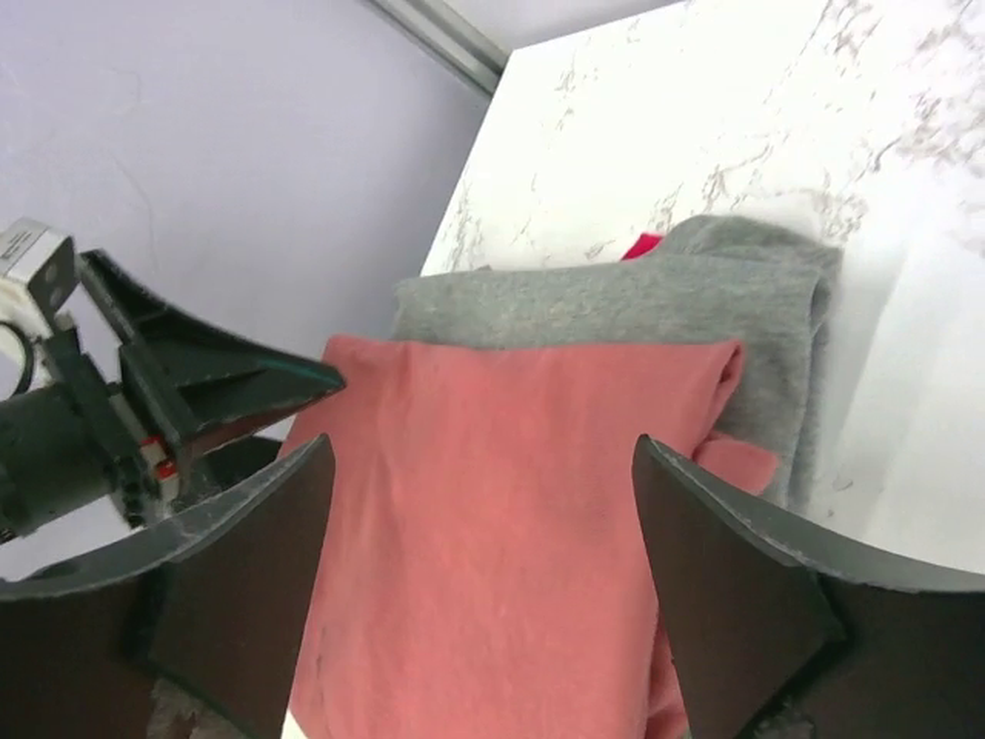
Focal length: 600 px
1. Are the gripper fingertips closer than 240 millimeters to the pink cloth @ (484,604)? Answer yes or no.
yes
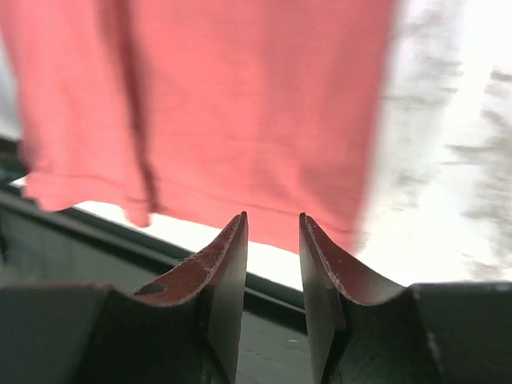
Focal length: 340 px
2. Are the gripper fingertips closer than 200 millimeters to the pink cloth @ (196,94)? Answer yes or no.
yes
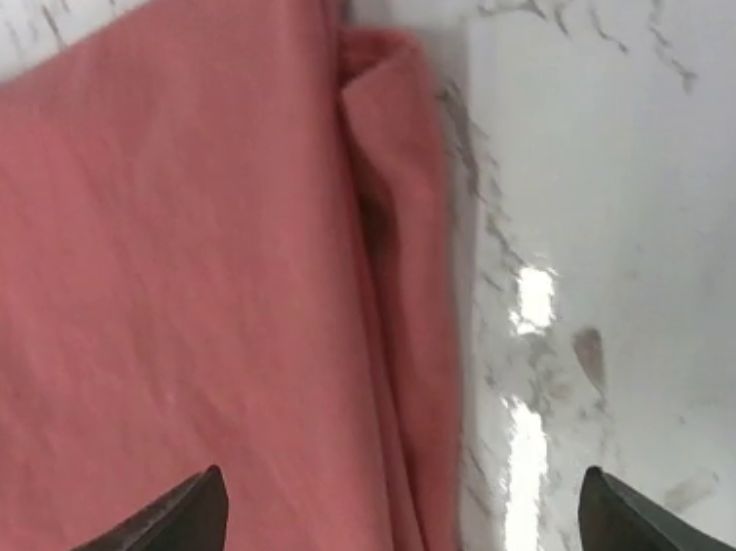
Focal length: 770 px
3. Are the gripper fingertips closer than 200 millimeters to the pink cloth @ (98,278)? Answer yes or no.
yes
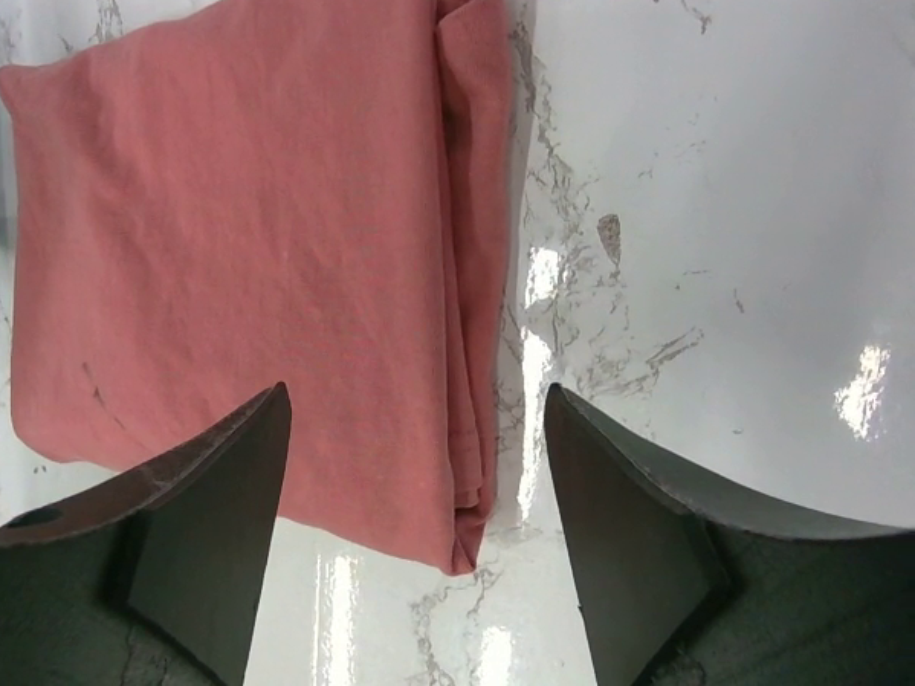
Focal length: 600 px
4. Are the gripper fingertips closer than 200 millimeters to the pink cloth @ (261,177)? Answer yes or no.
yes
